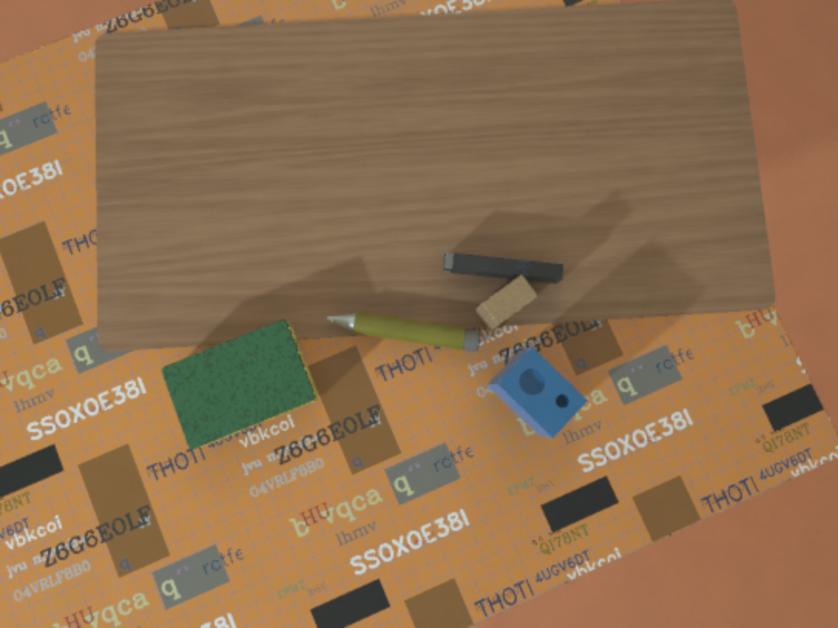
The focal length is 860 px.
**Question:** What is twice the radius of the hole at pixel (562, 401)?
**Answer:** 1.1 centimetres.

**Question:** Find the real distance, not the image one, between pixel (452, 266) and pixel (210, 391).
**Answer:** 22.5 centimetres.

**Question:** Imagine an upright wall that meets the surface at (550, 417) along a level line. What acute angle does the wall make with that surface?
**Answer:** 90 degrees.

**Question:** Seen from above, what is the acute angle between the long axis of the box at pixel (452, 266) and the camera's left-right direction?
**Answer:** 6 degrees.

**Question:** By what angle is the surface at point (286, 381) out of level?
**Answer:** 0 degrees.

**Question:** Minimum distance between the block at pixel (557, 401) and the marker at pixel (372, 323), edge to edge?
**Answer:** 2.6 centimetres.

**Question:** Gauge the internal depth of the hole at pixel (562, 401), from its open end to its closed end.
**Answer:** 1.4 centimetres.

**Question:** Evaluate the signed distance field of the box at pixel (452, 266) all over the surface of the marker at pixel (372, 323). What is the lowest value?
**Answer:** 4.6 centimetres.

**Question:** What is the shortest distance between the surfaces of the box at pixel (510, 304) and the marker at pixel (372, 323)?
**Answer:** 0.9 centimetres.

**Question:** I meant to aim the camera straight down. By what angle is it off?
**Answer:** 6 degrees.

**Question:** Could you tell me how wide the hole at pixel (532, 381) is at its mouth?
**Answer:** 2.1 centimetres.

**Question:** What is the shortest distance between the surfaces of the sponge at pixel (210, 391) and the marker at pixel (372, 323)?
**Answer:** 3.1 centimetres.

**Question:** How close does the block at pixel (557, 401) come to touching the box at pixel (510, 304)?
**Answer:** 2.9 centimetres.

